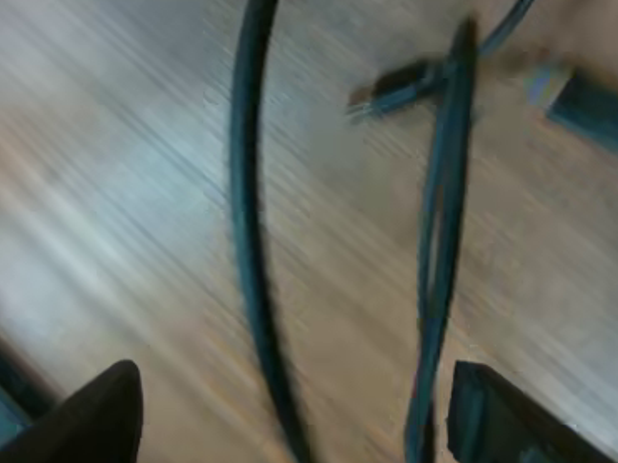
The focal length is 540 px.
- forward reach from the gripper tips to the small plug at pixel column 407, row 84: 0.101 m
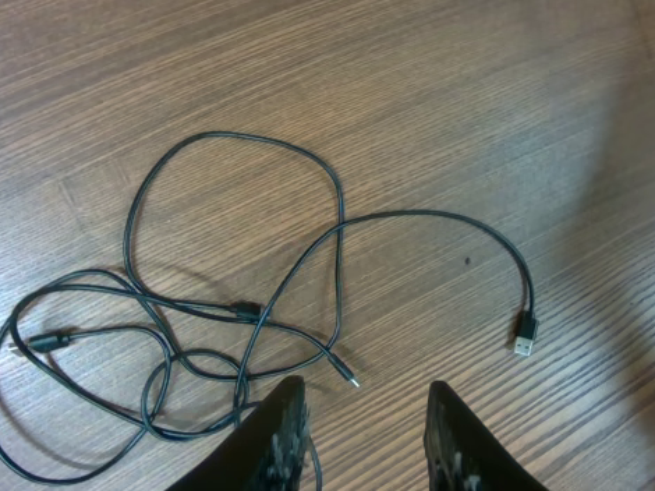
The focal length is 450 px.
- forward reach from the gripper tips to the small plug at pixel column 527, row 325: 0.221 m
